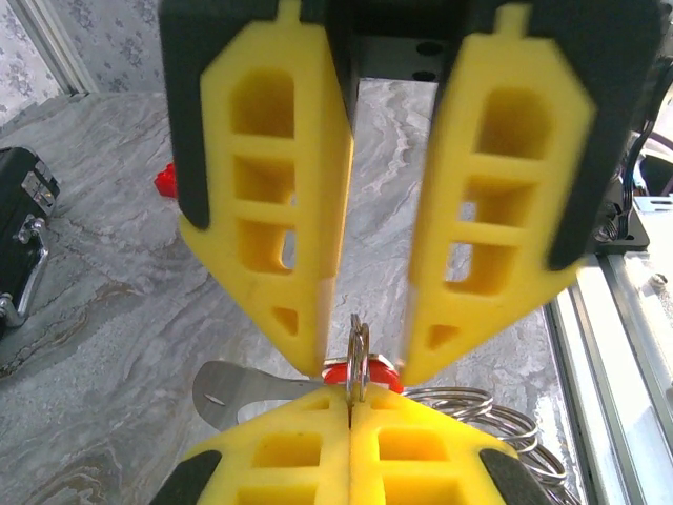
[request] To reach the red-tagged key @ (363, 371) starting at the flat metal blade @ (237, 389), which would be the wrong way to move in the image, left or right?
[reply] Left
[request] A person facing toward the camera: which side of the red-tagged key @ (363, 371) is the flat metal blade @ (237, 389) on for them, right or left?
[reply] Right
